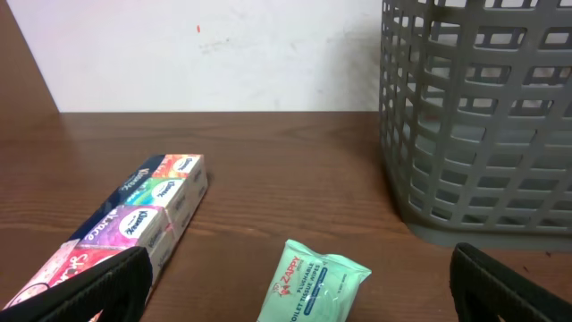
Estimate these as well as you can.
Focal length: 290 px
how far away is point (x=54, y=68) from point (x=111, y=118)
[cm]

15.7

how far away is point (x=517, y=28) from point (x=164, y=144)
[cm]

49.9

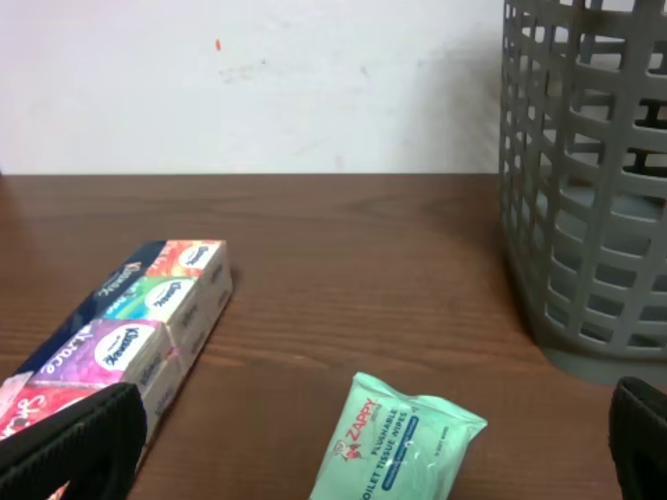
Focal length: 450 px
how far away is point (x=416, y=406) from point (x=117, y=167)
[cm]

57.7

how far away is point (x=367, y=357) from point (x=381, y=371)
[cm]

1.7

